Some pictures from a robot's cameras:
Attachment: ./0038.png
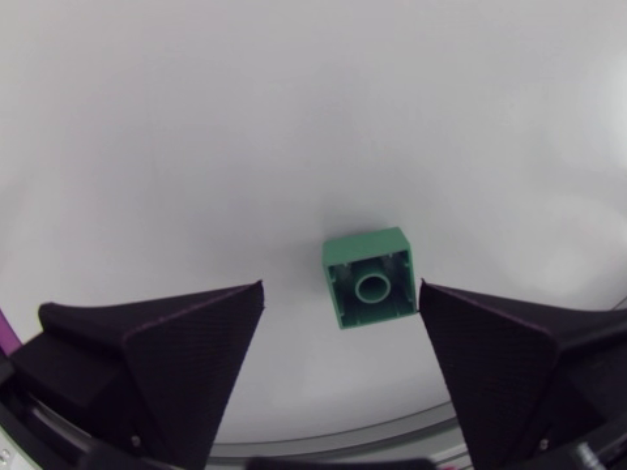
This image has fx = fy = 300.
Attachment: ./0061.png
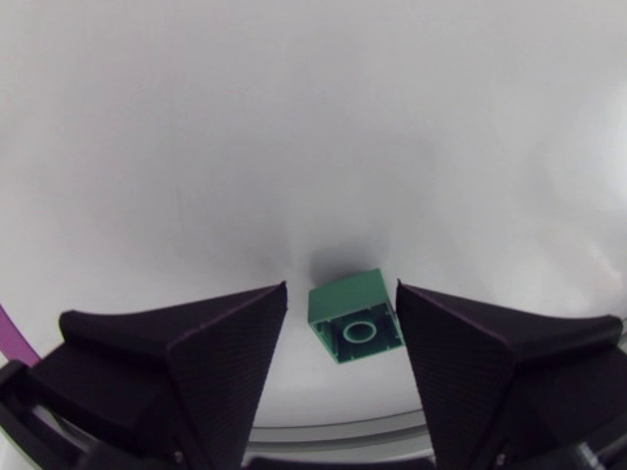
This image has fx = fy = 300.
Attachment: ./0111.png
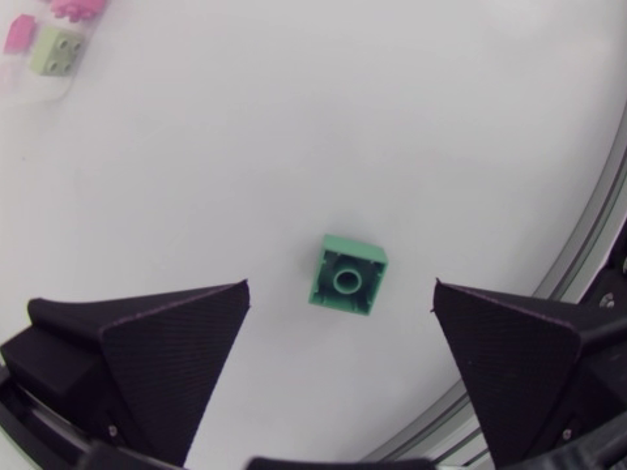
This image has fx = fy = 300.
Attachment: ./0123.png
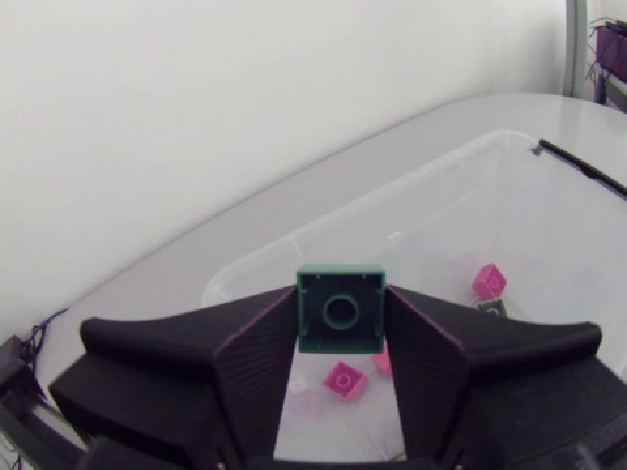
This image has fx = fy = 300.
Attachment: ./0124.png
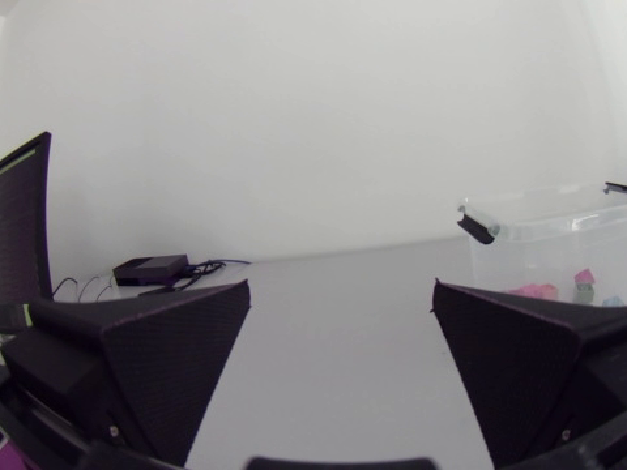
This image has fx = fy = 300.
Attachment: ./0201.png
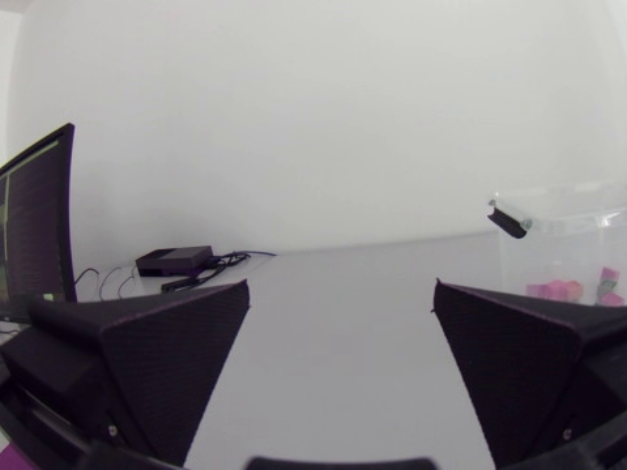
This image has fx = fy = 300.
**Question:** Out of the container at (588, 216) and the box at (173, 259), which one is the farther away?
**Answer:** The box

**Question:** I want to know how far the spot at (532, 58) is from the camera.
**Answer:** 548 mm

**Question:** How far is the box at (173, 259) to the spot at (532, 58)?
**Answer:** 1178 mm

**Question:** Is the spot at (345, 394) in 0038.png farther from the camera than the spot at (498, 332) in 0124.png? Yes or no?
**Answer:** Yes

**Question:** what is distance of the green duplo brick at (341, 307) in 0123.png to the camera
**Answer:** 102 mm

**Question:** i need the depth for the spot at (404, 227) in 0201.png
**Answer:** 771 mm

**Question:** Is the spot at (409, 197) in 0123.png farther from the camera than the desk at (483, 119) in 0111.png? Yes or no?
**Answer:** Yes

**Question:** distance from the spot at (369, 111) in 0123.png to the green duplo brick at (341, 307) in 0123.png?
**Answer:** 573 mm

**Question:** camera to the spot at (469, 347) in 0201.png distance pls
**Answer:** 76 mm

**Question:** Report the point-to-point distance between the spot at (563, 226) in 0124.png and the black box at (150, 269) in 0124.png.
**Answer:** 885 mm

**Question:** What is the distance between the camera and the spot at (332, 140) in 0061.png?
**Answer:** 97 mm

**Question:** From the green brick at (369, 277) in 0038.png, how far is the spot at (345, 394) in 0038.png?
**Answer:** 99 mm

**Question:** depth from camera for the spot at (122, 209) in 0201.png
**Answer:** 959 mm

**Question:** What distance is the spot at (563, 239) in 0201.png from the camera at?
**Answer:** 202 mm

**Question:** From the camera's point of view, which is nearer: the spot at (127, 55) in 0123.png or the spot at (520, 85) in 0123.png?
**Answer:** The spot at (127, 55) in 0123.png

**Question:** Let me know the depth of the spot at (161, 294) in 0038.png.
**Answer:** 140 mm

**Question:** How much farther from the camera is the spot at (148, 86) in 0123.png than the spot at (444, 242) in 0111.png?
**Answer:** 224 mm

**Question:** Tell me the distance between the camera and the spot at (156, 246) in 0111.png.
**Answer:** 168 mm

